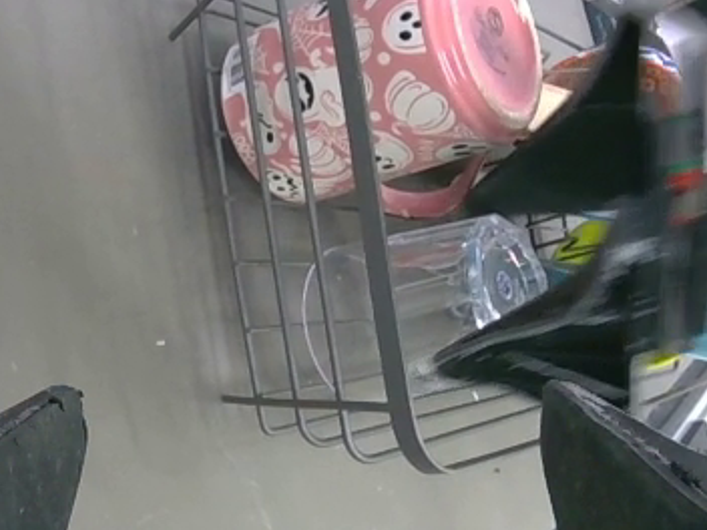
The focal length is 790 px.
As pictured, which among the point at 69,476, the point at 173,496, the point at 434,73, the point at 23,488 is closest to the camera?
the point at 23,488

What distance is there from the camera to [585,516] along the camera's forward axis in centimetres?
12.4

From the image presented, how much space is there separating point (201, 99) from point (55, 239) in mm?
115

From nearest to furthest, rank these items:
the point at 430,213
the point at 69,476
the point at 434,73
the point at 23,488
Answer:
the point at 23,488
the point at 69,476
the point at 434,73
the point at 430,213

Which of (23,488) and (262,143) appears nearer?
(23,488)

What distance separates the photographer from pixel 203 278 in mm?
360

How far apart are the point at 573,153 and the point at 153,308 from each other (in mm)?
194

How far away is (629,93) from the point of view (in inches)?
12.66

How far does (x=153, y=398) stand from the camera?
0.325 m

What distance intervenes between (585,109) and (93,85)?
20.8 cm

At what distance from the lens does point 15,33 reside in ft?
1.022

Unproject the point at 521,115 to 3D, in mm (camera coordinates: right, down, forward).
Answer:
(66, -59, 321)

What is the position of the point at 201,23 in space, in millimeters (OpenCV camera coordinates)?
(-75, -119, 387)

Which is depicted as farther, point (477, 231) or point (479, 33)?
point (477, 231)

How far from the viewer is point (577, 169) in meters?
0.354

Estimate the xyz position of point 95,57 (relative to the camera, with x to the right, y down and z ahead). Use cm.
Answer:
(-11.3, -9.1, 34.0)

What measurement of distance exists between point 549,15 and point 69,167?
559 mm

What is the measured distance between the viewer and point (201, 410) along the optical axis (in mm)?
343

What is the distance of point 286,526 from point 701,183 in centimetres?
23.7

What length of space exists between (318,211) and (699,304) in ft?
0.721

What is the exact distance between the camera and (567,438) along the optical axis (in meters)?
0.134

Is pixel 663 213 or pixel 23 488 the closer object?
pixel 23 488

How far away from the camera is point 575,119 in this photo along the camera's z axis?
0.337 meters
